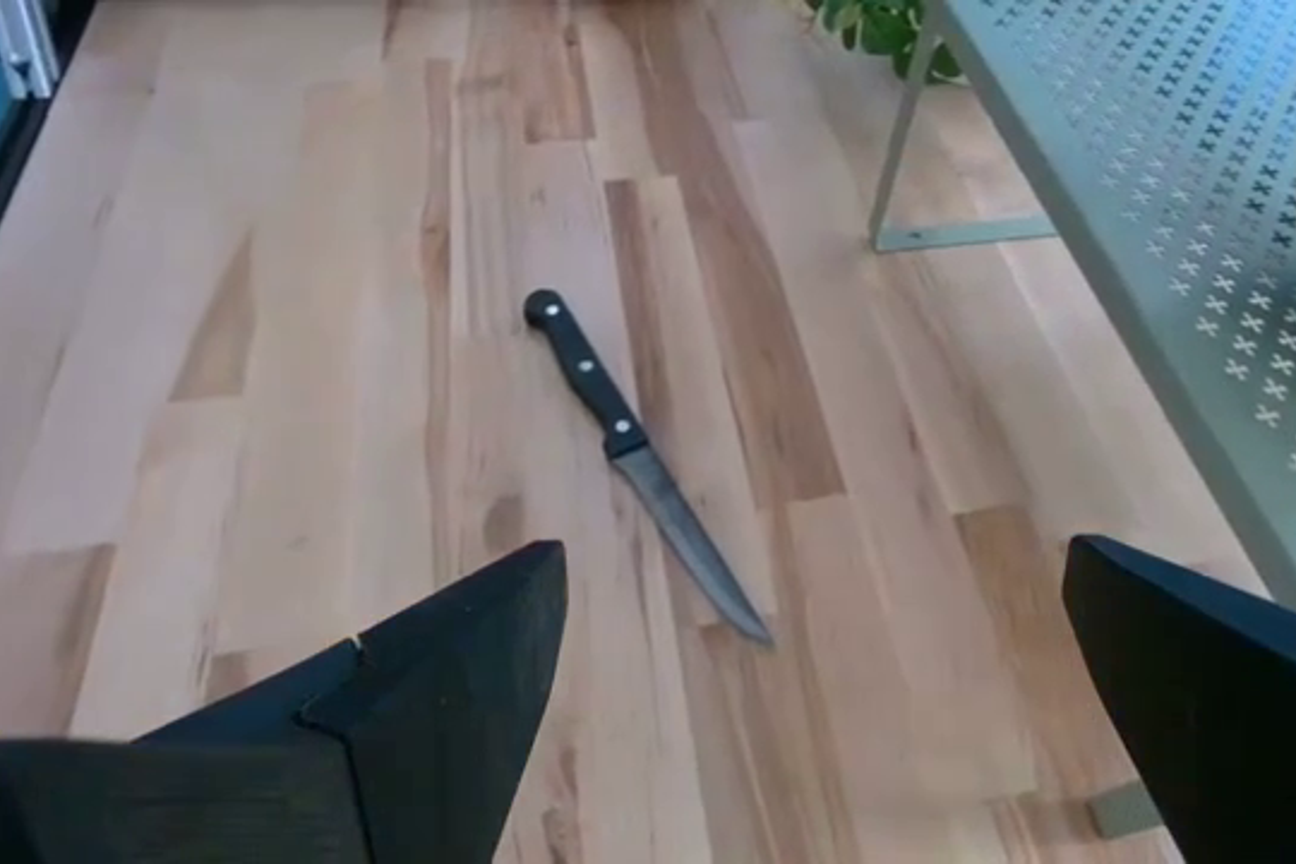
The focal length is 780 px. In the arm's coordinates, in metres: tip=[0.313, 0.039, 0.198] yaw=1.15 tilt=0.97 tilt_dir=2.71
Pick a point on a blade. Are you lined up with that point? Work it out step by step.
Blade: at (642, 469)
Spot straight below the gripper: (773, 820)
Gap right in the picture ≈ -0.059 m
Gap up in the picture ≈ 0.142 m
Picture right, in the arm's axes = (cos(yaw), sin(yaw)) = (cos(1.15), sin(1.15)) = (0.408, 0.913)
Picture up, in the arm's axes = (-sin(yaw), cos(yaw)) = (-0.913, 0.408)
Move = gap right × picture right + gap up × picture up = -0.059 × (0.408, 0.913) + 0.142 × (-0.913, 0.408) = (-0.154, 0.004) m
Target = tip + move = (0.313, 0.039) + (-0.154, 0.004) = (0.159, 0.043) m
Length of the move = √((-0.154)² + 0.004²) = 0.154 m
Lined up (within 0.02 m)? 0.154 ≥ 0.02, so no
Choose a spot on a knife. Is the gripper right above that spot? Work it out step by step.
Knife: at (546, 313)
Spot straight below the gripper: (773, 820)
Gap right in the picture ≈ -0.114 m
Gap up in the picture ≈ 0.225 m
Picture right, in the arm's axes = (cos(yaw), sin(yaw)) = (cos(1.15), sin(1.15)) = (0.408, 0.913)
Picture up, in the arm's axes = (-sin(yaw), cos(yaw)) = (-0.913, 0.408)
Move = gap right × picture right + gap up × picture up = -0.114 × (0.408, 0.913) + 0.225 × (-0.913, 0.408) = (-0.252, -0.012) m
Target = tip + move = (0.313, 0.039) + (-0.252, -0.012) = (0.061, 0.027) m
Length of the move = √((-0.252)² + (-0.012)²) = 0.252 m
Lined up (within 0.02 m)? 0.252 ≥ 0.02, so no
